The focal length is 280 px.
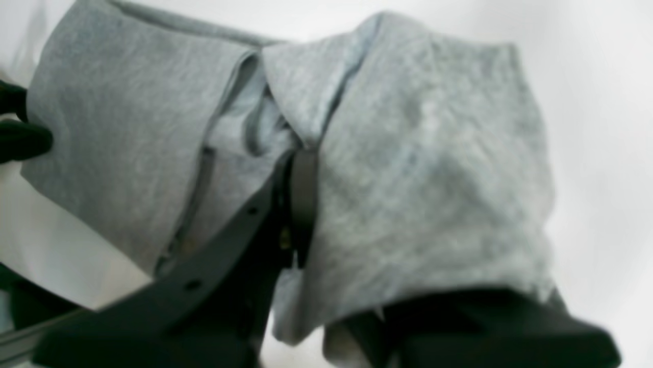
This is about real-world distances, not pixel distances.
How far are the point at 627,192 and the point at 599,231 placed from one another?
2.8cm

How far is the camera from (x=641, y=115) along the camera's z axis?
0.161 m

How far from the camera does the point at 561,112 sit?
170 mm

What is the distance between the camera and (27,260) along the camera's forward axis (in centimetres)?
27.7

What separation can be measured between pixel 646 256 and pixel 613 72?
110 mm

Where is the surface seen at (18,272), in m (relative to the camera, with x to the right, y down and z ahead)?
(-0.319, 0.091, 0.282)

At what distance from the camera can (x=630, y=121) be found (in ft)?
0.532

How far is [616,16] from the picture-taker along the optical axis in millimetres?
162

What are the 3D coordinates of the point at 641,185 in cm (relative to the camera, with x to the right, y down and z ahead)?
(18.5, 0.1, 16.1)

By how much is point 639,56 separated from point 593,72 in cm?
2.5

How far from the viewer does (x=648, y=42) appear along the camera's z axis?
0.159 meters

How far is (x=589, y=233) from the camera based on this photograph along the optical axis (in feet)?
0.546

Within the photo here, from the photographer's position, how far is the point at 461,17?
0.183 metres

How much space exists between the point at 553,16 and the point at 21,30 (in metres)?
0.421

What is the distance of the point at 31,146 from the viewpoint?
7.81 inches

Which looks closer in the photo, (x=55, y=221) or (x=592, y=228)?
(x=592, y=228)

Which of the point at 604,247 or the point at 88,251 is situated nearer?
the point at 604,247

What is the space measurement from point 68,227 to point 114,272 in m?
0.065

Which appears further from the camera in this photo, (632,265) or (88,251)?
(88,251)

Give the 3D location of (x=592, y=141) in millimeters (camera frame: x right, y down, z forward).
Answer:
(160, -26, 167)

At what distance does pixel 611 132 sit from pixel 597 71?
0.123 ft
